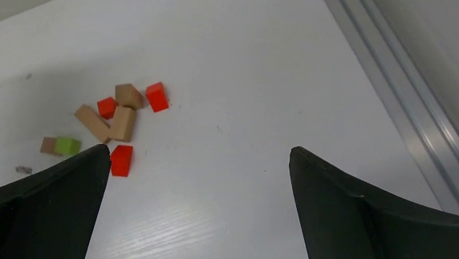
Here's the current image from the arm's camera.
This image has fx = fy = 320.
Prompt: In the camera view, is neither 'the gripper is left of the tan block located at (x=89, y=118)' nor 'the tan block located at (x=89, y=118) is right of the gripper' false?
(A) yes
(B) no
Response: B

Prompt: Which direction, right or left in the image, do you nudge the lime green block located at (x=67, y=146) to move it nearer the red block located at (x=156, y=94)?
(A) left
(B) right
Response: B

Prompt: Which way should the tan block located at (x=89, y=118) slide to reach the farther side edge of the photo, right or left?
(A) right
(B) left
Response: A

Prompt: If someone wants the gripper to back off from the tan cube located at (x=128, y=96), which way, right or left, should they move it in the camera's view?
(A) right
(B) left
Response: A

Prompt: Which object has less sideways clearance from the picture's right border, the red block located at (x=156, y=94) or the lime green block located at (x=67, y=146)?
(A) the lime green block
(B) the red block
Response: B

